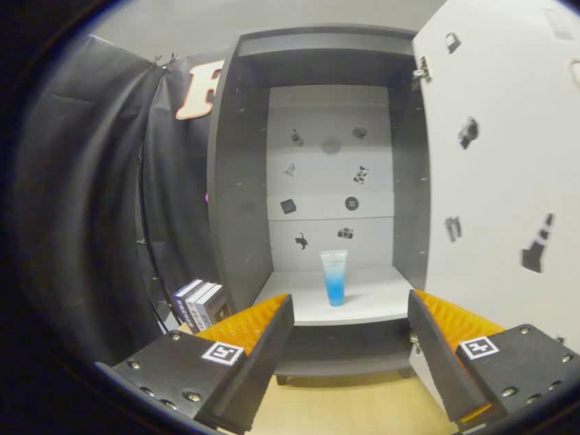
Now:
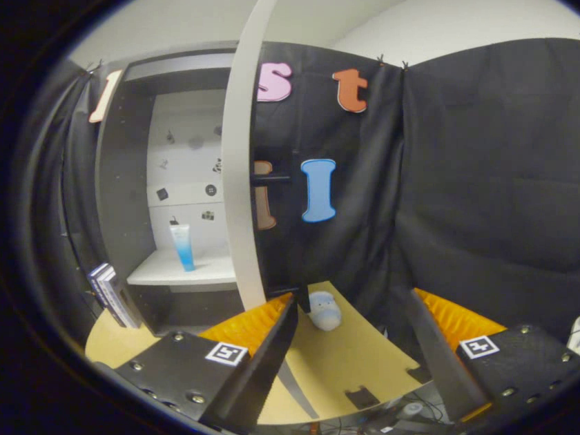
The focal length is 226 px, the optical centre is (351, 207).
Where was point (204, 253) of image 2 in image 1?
[345, 279]
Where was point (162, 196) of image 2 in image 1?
[288, 208]
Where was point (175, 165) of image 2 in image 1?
[305, 172]
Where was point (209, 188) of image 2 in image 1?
[350, 201]
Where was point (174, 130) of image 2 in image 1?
[301, 130]
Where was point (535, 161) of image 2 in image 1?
out of view
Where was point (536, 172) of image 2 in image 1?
out of view
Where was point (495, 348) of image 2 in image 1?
on the gripper
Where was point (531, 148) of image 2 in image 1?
out of view
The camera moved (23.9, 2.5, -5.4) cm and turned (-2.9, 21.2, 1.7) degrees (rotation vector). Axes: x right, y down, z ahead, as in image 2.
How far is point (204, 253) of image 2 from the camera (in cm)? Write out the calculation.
Same point in image 1: (345, 279)
Lens distortion: too large to triangulate
Depth: about 57.2 cm
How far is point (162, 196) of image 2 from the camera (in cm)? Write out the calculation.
Same point in image 1: (288, 208)
Lens distortion: too large to triangulate
Depth: about 55.0 cm
